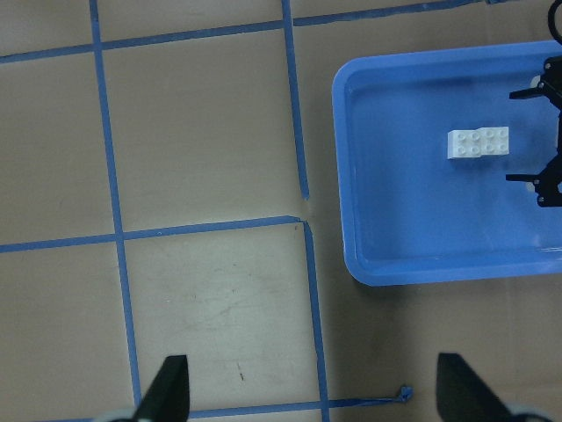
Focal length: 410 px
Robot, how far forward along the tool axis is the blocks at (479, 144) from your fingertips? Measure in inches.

13.0 in

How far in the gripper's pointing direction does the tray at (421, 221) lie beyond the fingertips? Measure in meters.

0.346 m

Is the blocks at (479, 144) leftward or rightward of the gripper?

right

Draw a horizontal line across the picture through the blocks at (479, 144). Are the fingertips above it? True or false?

false

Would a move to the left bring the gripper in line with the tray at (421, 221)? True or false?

false

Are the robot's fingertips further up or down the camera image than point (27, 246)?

down

